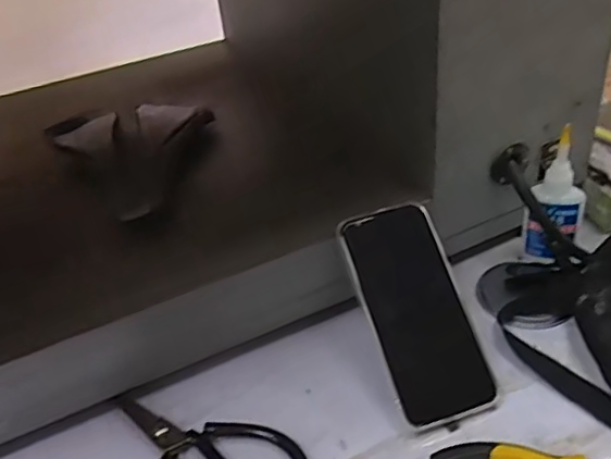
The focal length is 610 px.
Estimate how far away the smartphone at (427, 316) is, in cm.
46.0
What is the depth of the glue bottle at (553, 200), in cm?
52.1
